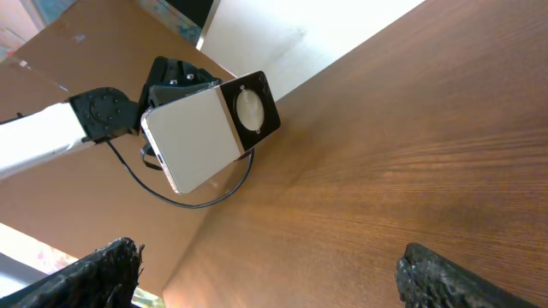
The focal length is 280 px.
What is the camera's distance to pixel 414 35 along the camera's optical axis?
48.9 centimetres

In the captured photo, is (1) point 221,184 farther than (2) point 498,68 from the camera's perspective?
Yes

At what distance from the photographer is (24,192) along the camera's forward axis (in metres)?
0.81

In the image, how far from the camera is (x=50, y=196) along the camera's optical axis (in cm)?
82.8

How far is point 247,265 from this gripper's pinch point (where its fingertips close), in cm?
44.5

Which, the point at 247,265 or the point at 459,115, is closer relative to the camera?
the point at 459,115

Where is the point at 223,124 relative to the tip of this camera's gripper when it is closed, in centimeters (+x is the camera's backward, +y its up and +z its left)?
(-16.3, 6.2, 4.4)

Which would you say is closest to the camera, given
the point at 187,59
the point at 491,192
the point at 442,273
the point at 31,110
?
the point at 442,273

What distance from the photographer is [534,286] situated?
17.5 centimetres

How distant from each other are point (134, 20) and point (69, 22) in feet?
0.65

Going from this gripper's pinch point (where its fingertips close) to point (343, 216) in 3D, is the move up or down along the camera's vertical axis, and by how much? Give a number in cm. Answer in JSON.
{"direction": "down", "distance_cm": 4.8}

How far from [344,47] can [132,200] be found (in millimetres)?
805

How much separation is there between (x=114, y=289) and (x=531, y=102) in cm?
33.3

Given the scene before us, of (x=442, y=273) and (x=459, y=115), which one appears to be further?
(x=459, y=115)

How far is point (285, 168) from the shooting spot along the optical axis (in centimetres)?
62.6

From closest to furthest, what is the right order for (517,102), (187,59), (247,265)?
(517,102)
(247,265)
(187,59)

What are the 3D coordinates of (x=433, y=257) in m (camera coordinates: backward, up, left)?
(-0.079, -0.030, -0.047)

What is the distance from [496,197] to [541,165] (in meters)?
0.04

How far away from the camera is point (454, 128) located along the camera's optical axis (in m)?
0.30

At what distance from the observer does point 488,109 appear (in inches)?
10.89

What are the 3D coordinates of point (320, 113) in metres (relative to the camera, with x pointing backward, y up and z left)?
(-0.645, 0.093, -0.114)

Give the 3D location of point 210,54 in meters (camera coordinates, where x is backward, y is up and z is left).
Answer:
(-1.079, 0.386, 0.239)

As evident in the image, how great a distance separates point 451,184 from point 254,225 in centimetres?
40.0

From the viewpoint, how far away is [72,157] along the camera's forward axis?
0.87 meters

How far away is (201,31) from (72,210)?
72.7 cm

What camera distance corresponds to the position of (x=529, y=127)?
0.23 m

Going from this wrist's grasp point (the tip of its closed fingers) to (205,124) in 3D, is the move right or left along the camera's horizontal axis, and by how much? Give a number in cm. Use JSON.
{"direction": "left", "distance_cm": 5.7}
